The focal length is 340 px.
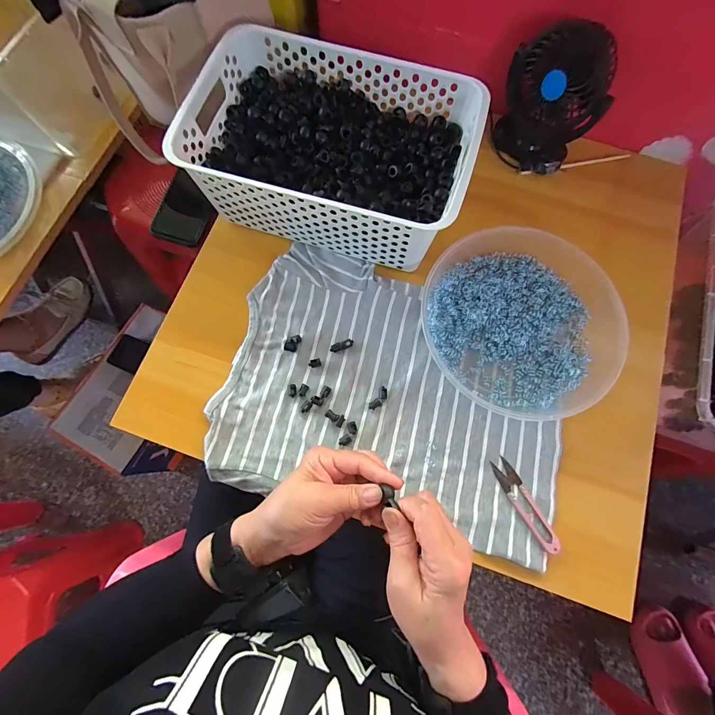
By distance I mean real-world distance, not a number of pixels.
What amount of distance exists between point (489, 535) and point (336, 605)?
0.195m

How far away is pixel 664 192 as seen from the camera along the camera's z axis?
46.8 cm

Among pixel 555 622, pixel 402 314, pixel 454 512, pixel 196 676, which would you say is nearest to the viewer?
pixel 196 676

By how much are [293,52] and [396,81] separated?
5.07 inches

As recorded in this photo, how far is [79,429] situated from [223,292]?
540 millimetres

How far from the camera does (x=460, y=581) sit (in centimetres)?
24.9

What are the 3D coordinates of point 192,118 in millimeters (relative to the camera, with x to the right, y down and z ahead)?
(-179, -260, 371)

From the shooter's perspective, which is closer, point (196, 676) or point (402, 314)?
point (196, 676)

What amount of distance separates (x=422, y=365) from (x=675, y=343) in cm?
40.3

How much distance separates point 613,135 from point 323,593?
3.058ft

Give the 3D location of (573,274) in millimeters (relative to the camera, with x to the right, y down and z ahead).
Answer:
(266, -102, 421)

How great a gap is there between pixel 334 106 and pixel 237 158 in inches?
5.29

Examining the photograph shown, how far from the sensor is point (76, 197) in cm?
52.5

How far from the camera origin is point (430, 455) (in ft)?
1.255

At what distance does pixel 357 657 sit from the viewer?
0.301m

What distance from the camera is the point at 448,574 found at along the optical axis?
0.248m

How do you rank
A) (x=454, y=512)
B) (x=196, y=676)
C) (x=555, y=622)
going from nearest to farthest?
1. (x=196, y=676)
2. (x=454, y=512)
3. (x=555, y=622)

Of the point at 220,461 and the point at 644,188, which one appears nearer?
the point at 220,461

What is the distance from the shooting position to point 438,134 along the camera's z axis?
1.364 ft

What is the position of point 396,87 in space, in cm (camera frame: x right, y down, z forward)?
(4.7, -32.2, 40.6)

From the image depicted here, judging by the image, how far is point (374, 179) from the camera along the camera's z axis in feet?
1.343

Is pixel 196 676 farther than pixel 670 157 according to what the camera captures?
No

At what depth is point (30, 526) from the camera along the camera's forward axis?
878mm
